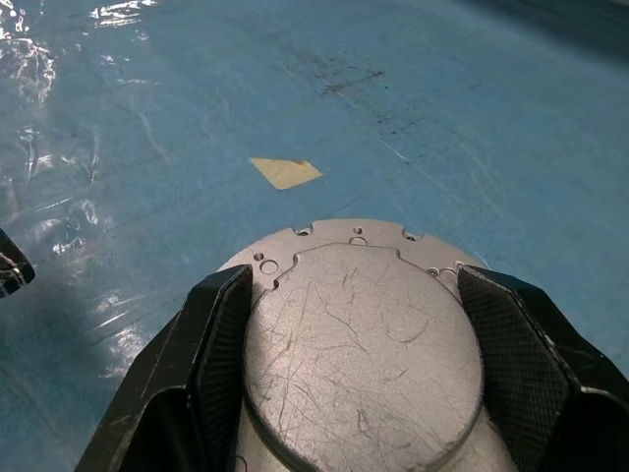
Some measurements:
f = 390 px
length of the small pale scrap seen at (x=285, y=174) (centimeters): 2.7
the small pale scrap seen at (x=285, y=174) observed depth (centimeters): 17.9
